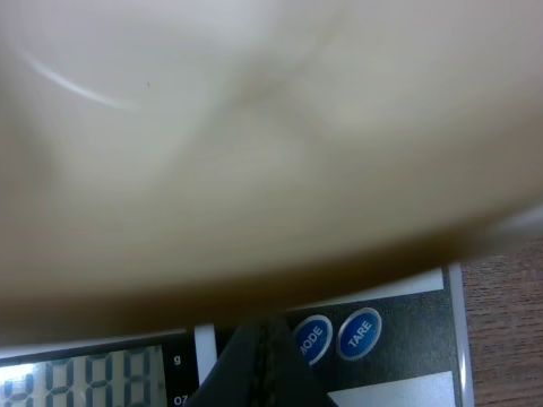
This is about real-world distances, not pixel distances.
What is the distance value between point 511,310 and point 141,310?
13.0cm

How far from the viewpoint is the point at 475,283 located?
0.435 feet

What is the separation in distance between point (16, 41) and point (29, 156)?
0.039 meters

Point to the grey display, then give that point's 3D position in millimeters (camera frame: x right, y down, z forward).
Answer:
[53, 379], at (-54, 44, 90)

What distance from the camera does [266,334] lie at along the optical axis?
0.280 ft

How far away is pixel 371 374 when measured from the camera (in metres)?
0.103

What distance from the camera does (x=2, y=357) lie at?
3.46 inches

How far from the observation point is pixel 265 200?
125 millimetres

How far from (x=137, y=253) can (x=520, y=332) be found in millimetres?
137

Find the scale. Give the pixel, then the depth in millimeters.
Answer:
(411, 338), 105 millimeters

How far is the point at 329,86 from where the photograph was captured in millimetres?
135

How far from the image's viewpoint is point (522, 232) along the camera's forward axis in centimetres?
13.9

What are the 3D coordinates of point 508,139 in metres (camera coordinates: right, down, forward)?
(0.093, -0.025, 0.143)

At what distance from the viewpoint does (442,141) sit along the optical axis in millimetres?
139

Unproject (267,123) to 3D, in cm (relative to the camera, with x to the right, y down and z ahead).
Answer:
(-0.1, -2.8, 12.9)

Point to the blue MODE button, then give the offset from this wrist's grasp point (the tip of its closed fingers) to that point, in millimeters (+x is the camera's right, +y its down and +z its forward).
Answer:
(310, 338), offset (12, 3, 5)

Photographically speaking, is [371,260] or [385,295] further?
[371,260]

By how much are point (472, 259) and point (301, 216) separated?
6.6 centimetres

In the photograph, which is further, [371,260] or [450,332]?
[371,260]

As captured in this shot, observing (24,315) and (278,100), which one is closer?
(24,315)
